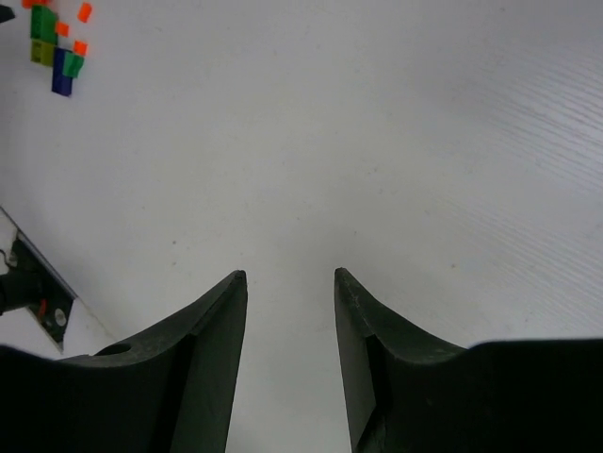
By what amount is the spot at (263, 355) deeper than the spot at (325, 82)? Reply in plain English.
Seen from the camera, the spot at (263, 355) lies further off than the spot at (325, 82) by about 7.3 cm.
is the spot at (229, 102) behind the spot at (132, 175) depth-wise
No.
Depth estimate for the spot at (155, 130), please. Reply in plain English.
The spot at (155, 130) has a depth from the camera of 45.3 cm.
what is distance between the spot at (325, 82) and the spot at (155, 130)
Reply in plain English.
The real-world distance between the spot at (325, 82) and the spot at (155, 130) is approximately 23.4 cm.
